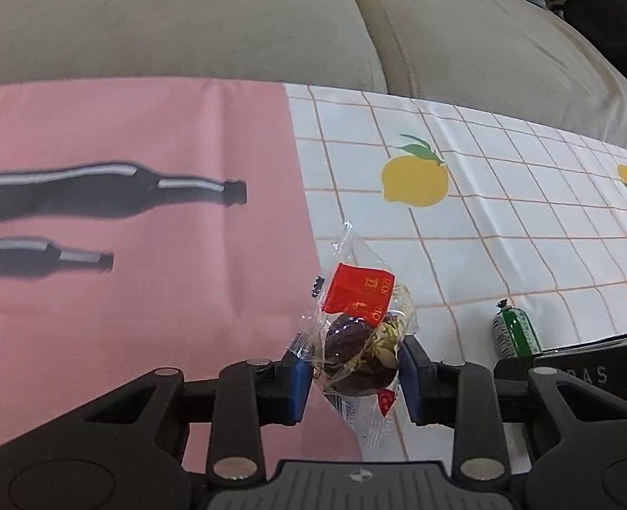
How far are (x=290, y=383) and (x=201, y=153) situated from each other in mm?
196

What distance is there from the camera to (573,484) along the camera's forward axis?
48 millimetres

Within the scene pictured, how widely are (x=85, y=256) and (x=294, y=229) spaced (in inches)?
4.68

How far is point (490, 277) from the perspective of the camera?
0.255 m

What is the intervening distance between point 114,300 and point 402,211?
0.183 meters

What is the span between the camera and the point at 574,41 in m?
0.636

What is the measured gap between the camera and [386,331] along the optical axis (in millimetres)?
135

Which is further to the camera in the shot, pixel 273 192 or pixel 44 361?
pixel 273 192

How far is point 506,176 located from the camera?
0.327 meters

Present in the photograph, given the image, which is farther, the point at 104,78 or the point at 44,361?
the point at 104,78

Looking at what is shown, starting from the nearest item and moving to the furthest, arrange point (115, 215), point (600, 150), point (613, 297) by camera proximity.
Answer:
point (115, 215) < point (613, 297) < point (600, 150)

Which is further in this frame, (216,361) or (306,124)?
(306,124)

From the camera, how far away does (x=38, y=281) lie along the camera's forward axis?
0.605 feet

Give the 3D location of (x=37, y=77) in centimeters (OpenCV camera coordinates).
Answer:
(-24.0, -14.7, 27.8)

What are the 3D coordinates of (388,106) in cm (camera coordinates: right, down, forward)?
(6.2, -12.8, 34.2)

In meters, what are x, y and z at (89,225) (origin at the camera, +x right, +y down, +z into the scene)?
(-0.125, -0.015, 0.210)

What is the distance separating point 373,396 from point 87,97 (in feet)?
0.937

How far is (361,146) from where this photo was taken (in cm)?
30.1

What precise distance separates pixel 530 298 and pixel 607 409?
202 millimetres

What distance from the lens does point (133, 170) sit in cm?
23.9

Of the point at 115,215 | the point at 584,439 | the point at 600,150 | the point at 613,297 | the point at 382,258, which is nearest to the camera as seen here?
the point at 584,439

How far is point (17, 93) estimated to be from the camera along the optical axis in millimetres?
258

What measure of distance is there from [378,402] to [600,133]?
54.7 cm
